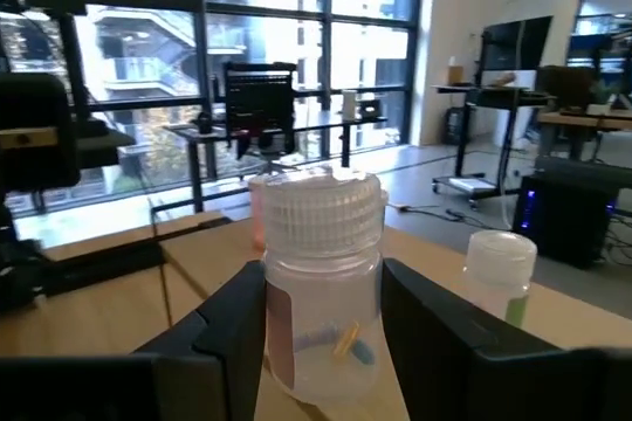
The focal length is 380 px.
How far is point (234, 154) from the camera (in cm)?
373.2
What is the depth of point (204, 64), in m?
3.51
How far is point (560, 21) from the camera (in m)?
4.28
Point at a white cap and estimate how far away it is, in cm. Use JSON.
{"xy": [322, 200], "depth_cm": 8.8}
